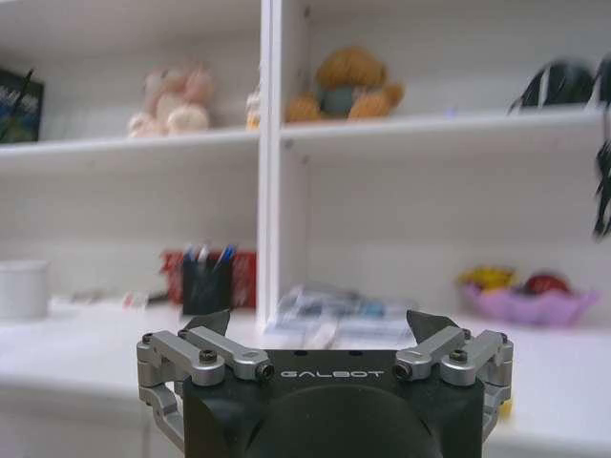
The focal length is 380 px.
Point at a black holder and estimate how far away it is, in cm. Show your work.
Pixel: (206, 281)
Opposite edges: (182, 285), (231, 285)
Size in pixels = 231 - 182 = 49 px
Actual size ≈ 8.6 cm
Depth = focal length × actual size / size in pixels = 380 × 8.6 / 49 = 66.7 cm
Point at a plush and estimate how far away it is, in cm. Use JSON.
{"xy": [347, 88], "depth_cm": 78.6}
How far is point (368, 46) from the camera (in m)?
0.868
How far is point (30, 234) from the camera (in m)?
1.085
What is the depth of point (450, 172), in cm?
81.5
